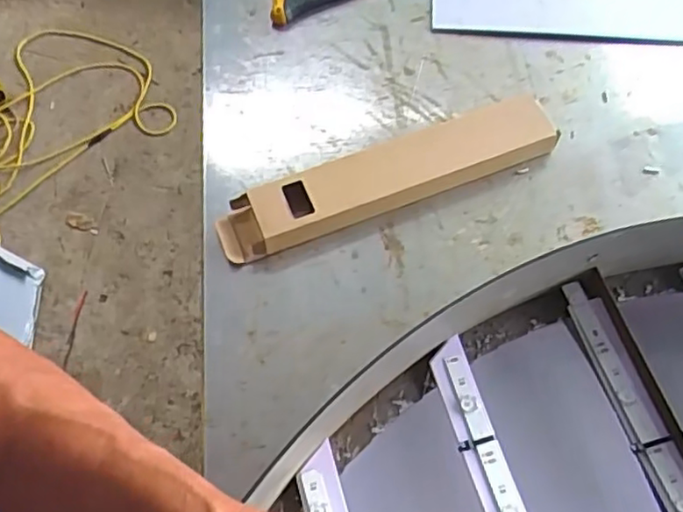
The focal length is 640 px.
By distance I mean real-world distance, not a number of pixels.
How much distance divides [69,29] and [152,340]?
0.972 meters

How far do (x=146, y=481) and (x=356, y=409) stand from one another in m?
0.238

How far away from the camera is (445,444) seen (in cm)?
45.2

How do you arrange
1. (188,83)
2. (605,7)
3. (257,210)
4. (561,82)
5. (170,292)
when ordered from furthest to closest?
(188,83)
(170,292)
(605,7)
(561,82)
(257,210)

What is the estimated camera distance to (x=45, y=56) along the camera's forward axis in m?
1.779

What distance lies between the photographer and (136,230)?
154.0 centimetres

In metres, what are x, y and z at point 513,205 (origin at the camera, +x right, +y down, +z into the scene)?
(0.170, -0.050, 0.637)

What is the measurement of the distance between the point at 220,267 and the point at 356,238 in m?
0.134

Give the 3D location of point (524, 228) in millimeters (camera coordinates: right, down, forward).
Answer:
(178, -27, 624)

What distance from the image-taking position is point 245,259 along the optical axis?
61.4 cm

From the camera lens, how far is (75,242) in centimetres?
152.1

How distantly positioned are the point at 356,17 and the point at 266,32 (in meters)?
0.108

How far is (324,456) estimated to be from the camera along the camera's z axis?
0.455 meters

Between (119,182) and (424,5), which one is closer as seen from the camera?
(424,5)

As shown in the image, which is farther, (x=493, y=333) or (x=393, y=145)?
(x=393, y=145)

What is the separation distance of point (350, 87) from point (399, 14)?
0.428 feet

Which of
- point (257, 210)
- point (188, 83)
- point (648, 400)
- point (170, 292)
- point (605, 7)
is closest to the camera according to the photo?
point (648, 400)

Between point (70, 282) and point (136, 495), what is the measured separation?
1.337m

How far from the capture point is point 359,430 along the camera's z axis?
0.468 m

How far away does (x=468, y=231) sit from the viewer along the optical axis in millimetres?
627

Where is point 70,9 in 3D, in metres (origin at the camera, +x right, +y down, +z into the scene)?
(-0.785, -0.715, 1.863)

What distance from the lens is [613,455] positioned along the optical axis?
0.547 meters

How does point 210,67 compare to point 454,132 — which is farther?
point 210,67
